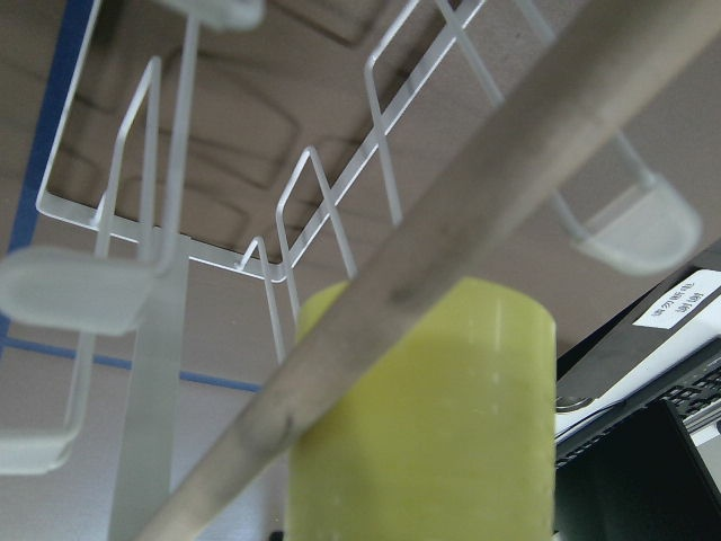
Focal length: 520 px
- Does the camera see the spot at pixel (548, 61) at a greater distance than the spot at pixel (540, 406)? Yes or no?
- no
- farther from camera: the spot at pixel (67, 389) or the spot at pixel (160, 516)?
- My answer is the spot at pixel (67, 389).
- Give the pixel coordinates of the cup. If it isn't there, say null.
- (428, 418)
